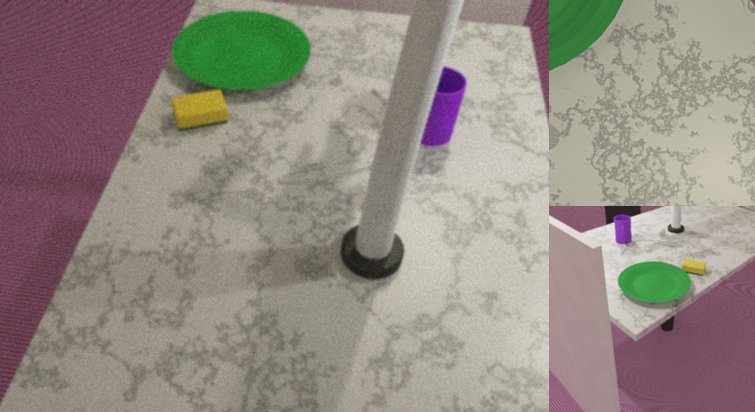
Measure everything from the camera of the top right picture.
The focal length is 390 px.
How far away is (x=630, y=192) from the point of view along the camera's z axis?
39.8 centimetres

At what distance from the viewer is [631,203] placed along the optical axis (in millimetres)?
396

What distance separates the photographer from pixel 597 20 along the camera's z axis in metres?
0.396

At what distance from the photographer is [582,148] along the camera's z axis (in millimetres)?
395

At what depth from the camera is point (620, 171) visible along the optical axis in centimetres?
39.9
